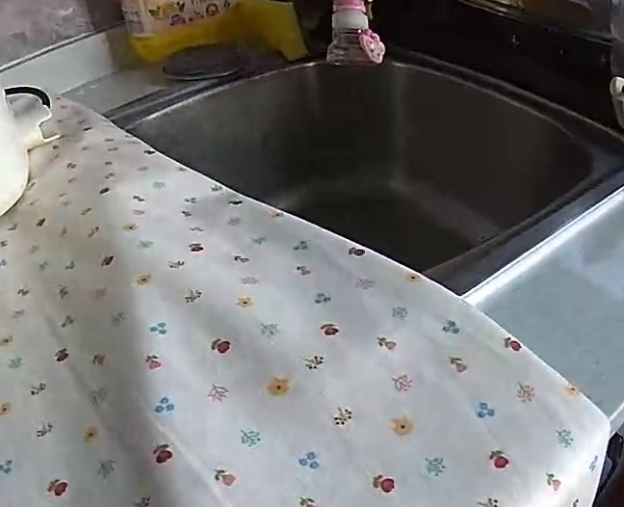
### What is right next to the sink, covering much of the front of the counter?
A white cloth with a small floral and fruit print lies next to the sink.

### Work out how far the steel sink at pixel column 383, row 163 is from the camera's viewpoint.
62.2 centimetres

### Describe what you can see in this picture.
A white cover printed with small colourful flowers and fruit is spread beside a dark grey kitchen sink, with a pink and clear tap attachment above the basin and a yellow item behind it.

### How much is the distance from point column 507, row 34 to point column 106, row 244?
42.5 centimetres

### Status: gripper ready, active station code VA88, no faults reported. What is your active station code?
It is VA88.

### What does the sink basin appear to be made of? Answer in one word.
Metal

